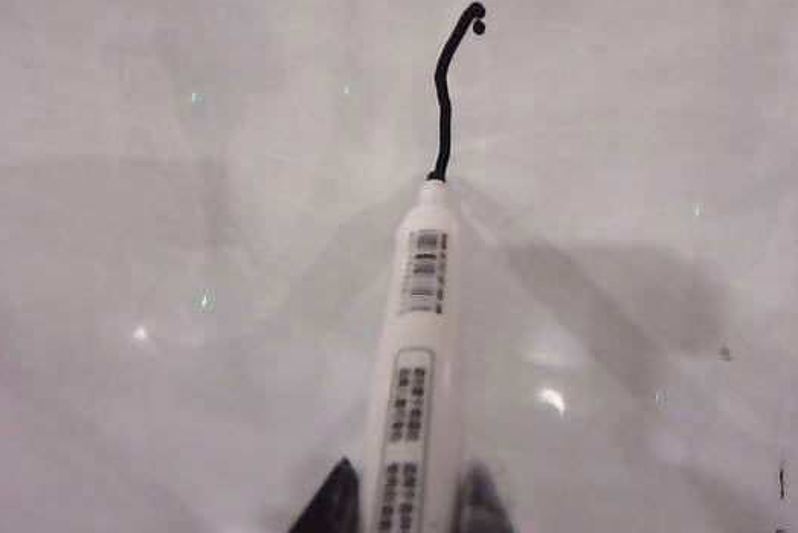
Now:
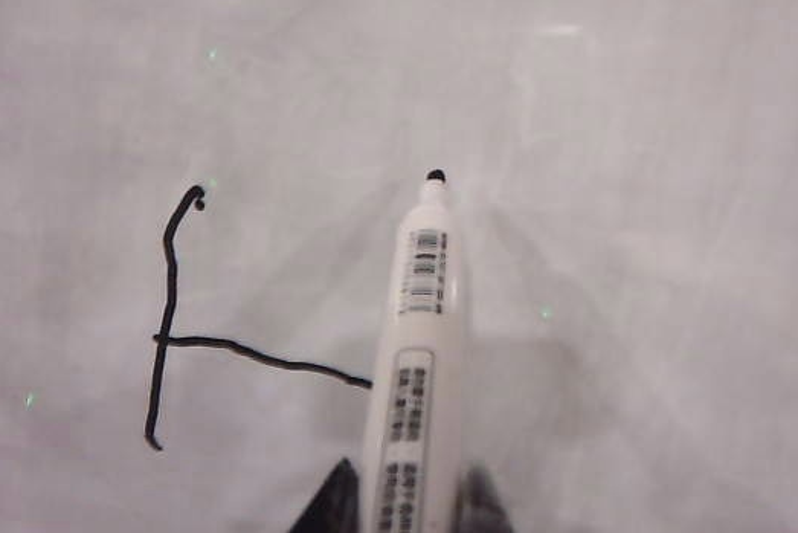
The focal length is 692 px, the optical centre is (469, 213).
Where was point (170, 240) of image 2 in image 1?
[443, 75]
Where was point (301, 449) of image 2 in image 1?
[596, 320]
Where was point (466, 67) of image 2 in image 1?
out of view
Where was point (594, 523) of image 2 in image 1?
out of view
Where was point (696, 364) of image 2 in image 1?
out of view
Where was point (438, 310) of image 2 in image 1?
moved
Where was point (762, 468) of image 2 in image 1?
out of view
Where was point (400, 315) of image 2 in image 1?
moved
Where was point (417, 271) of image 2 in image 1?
moved
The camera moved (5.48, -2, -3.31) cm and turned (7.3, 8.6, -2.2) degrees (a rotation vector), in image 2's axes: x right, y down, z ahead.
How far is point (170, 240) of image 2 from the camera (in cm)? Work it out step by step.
Match in image 1: (443, 75)
Lens distortion: small
Corrected for the turn = (443, 75) rotated by (-7.3, -8.6, 2.2) degrees = (343, 161)
Shift in x = 343 - 170 = 173 px
Pixels from centre = 343 - 469 = -126 px
Depth = (focal length * move right - pixels from centre * move ahead) / shift = (692 * 5.48 - (-126) * (-3.31)) / 173 = (3792.16 - 417.06) / 173 = 3375.1 / 173 = 19.5 cm
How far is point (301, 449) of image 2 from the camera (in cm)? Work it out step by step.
Match in image 1: (596, 320)
Lens distortion: small
Corrected for the turn = (596, 320) rotated by (-7.3, -8.6, 2.2) degrees = (487, 413)
Shift in x = 487 - 301 = 186 px
Pixels from centre = 487 - 469 = 18 px
Depth = (focal length * move right - pixels from centre * move ahead) / shift = (692 * 5.48 - 18 * (-3.31)) / 186 = (3792.16 - (-59.58)) / 186 = 3851.74 / 186 = 20.7 cm
